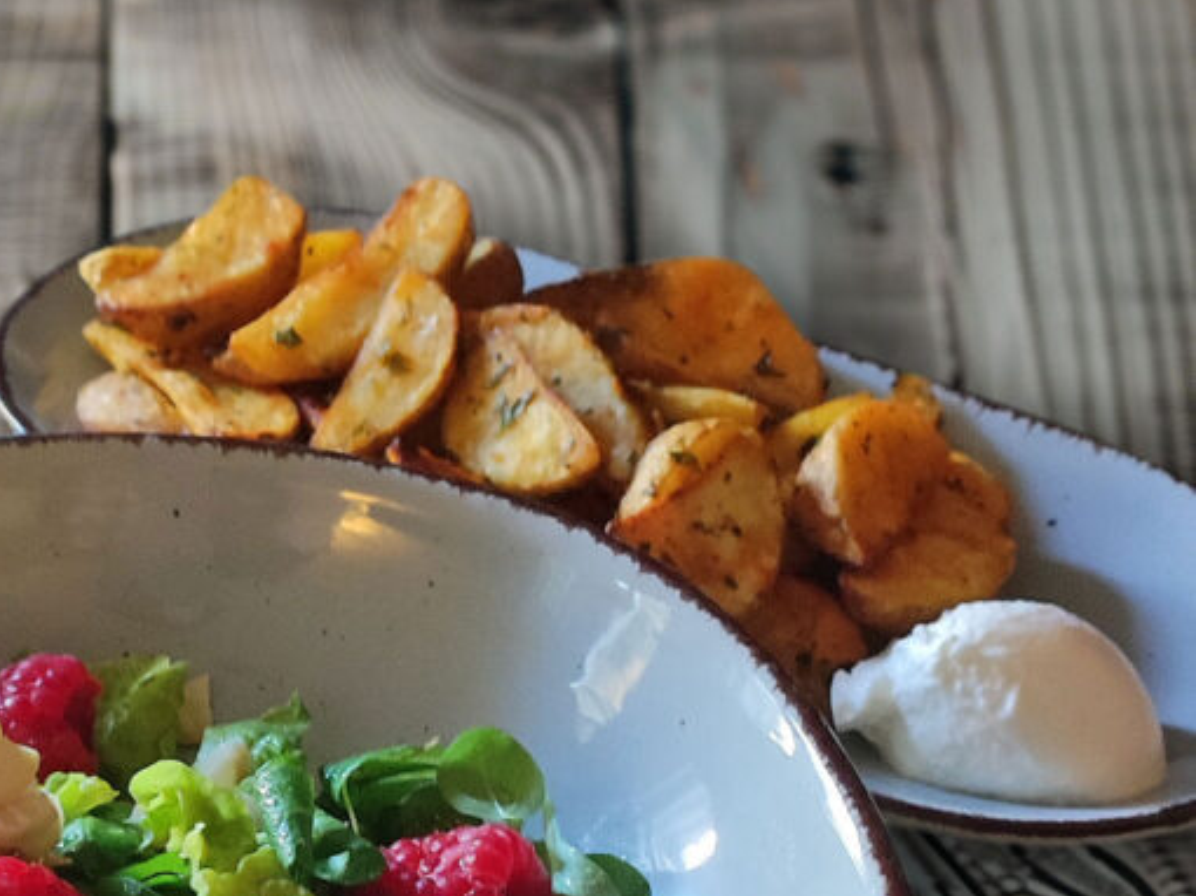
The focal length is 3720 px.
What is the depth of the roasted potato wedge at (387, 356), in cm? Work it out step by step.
Edges: (435, 279), (341, 455)
Physical size: about 3.0 cm
Size in the image = sqrt((435 - 341)^2 + (455 - 279)^2) = 200 px
Distance from the camera = focal length * physical size / size in the image = 3720 * 3.0 / 200 = 55.8 cm
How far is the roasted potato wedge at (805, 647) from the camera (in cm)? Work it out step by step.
Edges: (764, 594), (855, 664)
Physical size: about 1.7 cm
Size in the image = sqrt((855 - 764)^2 + (664 - 594)^2) = 115 px
Distance from the camera = focal length * physical size / size in the image = 3720 * 1.7 / 115 = 55.0 cm
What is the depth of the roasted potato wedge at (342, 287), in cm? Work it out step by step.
Edges: (242, 383), (467, 195)
Physical size: about 4.5 cm
Size in the image = sqrt((467 - 242)^2 + (383 - 195)^2) = 293 px
Distance from the camera = focal length * physical size / size in the image = 3720 * 4.5 / 293 = 57.1 cm
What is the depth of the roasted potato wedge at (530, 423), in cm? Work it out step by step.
Edges: (469, 336), (583, 488)
Physical size: about 2.8 cm
Size in the image = sqrt((583 - 469)^2 + (488 - 336)^2) = 190 px
Distance from the camera = focal length * physical size / size in the image = 3720 * 2.8 / 190 = 54.8 cm
